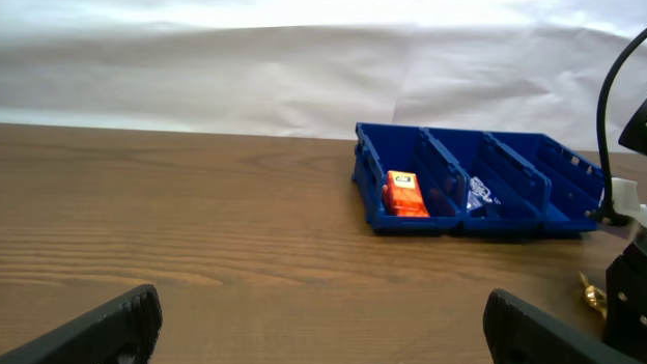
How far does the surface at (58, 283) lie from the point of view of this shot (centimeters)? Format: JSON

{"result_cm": 29.2}

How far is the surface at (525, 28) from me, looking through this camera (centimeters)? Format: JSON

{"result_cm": 55.9}

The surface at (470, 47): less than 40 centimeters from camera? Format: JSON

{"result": false}

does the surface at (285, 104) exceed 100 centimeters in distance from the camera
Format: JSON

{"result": false}

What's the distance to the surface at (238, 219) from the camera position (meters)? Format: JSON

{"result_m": 0.400}

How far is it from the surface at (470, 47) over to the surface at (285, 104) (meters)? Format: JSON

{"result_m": 0.325}

